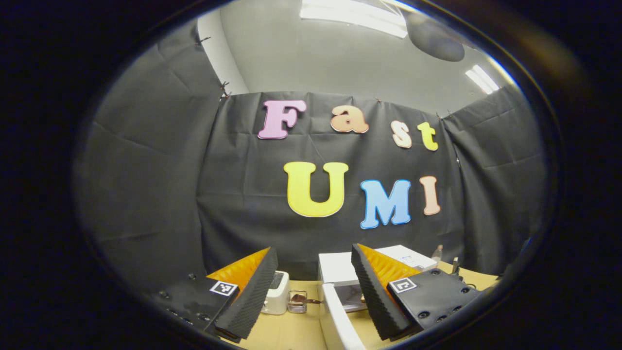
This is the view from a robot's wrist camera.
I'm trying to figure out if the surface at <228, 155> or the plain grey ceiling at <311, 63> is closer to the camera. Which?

The surface at <228, 155> sits closer.

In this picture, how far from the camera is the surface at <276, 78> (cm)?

The camera is 198.1 cm from the surface at <276, 78>.

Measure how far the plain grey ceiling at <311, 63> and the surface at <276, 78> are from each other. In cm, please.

Estimated: 64.0 cm.

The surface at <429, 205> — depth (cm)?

82.3 cm, roughly.

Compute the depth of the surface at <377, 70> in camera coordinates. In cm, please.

159.6 cm from the camera.

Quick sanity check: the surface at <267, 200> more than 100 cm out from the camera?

no

